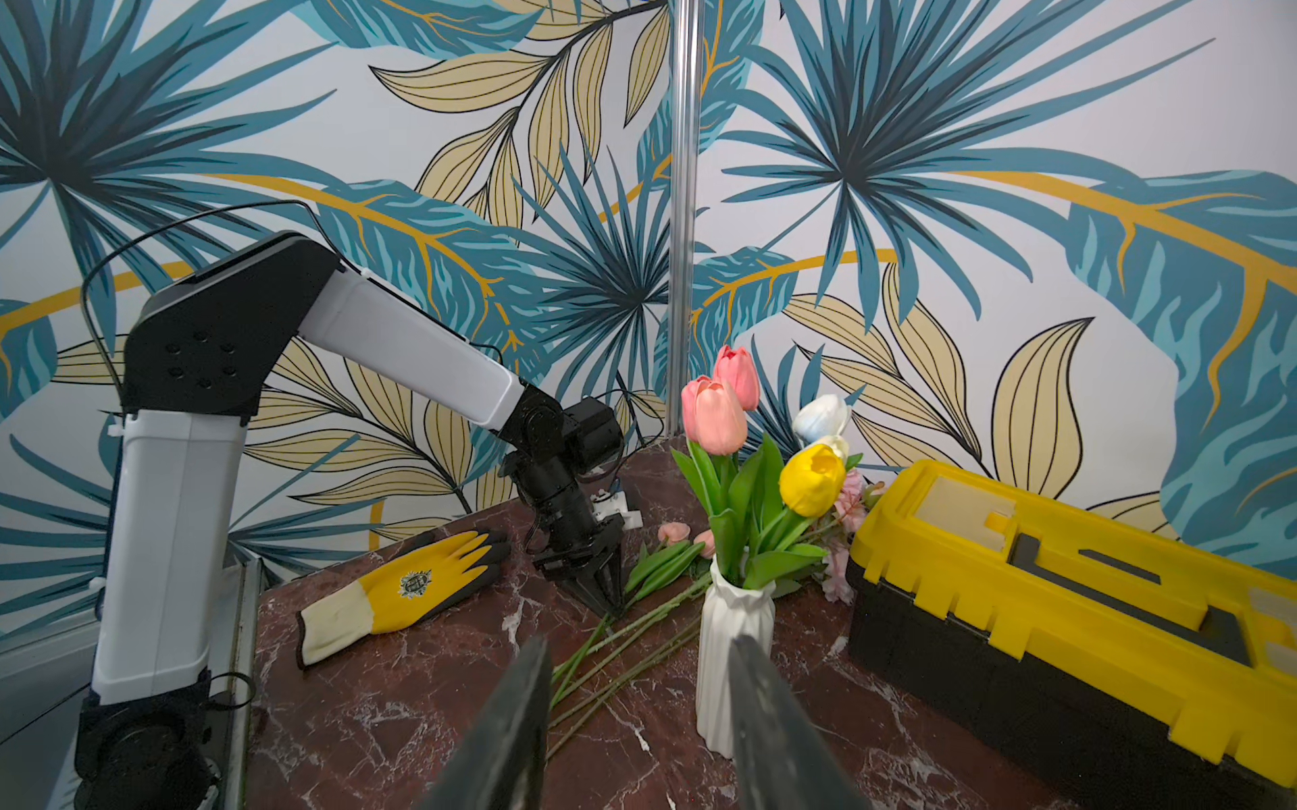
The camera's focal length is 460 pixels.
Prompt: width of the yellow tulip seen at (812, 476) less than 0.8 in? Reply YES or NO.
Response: NO.

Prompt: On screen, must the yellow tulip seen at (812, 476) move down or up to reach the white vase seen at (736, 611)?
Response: Down.

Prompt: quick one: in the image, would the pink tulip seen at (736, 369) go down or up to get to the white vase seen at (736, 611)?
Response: Down.

